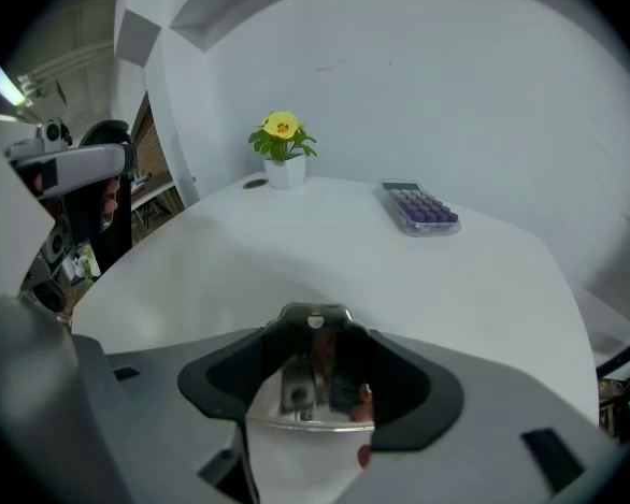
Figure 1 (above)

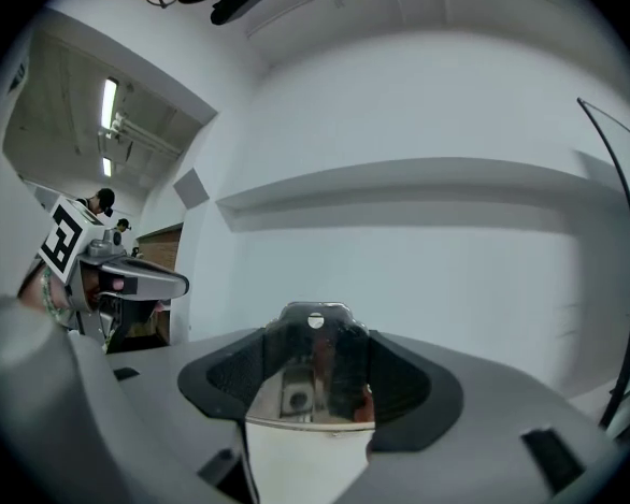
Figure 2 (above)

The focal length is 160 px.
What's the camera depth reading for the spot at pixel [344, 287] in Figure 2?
60.2 cm

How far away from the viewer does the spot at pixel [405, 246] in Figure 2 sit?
53.1 cm

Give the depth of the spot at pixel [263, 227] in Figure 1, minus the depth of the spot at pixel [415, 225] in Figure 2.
-27.9 cm

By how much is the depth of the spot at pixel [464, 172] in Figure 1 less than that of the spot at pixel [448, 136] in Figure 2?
6.9 cm

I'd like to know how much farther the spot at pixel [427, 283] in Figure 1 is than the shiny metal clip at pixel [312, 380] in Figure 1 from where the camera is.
6.0 cm

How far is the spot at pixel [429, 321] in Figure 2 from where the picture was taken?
44.6 cm

